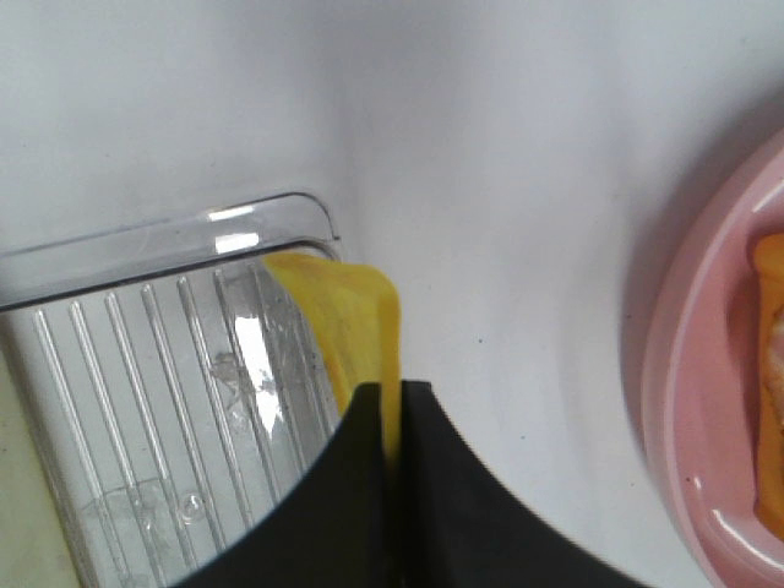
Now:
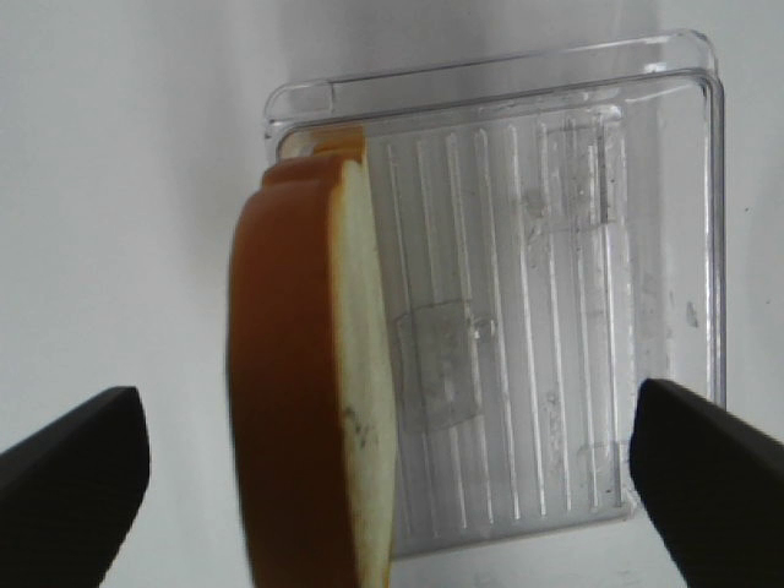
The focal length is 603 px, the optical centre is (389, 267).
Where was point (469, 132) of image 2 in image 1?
[133, 292]
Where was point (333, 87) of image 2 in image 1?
out of view
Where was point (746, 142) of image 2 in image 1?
[462, 271]
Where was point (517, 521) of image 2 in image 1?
out of view
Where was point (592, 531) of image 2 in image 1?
out of view
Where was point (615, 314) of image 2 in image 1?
hidden
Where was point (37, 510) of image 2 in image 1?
on the gripper
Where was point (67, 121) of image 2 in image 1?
out of view
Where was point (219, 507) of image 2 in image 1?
out of view
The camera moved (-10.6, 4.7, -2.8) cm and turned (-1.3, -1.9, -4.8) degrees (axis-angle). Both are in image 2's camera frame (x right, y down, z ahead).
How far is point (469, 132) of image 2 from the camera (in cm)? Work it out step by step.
Match in image 1: (133, 292)
Lens distortion: small
Without the rotation = (133, 292) rotated by (1.3, 1.9, 4.8) degrees = (156, 258)
Shift in x = 156 − 469 = -313 px
Pixels from centre = 156 − 389 = -233 px
Depth = (focal length × move right − pixels from centre × move ahead) / shift = (603 × (-10.6) − (-233) × (-2.8)) / (-313) = (-6391.8 − 652.4) / (-313) = -7044.2 / (-313) = 22.5 cm
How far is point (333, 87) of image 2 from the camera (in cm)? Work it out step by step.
Match in image 1: out of view, so can't triangulate
Depth by eye ≈ 21.9 cm
